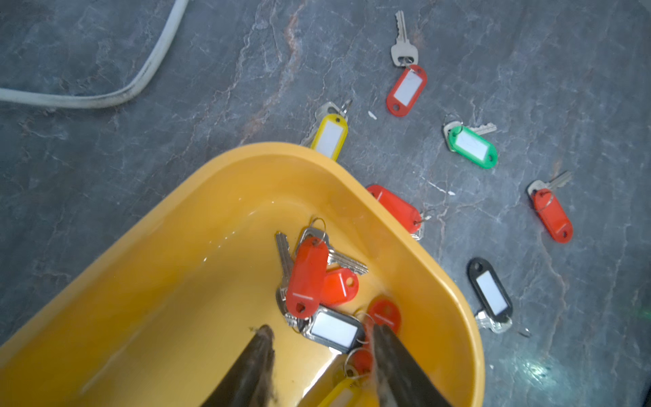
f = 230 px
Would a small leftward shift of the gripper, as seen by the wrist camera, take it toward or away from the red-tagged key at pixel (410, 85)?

Away from

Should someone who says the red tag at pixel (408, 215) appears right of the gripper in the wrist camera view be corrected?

No

